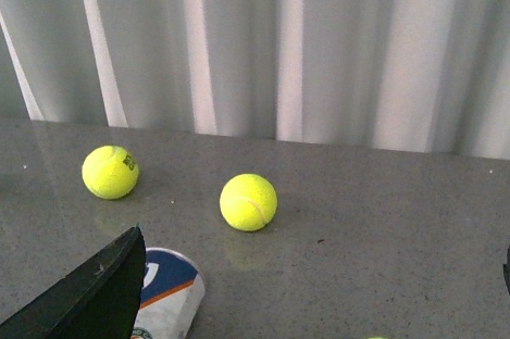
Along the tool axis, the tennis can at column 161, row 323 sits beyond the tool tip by 14 centimetres.
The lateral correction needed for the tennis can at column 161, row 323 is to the left.
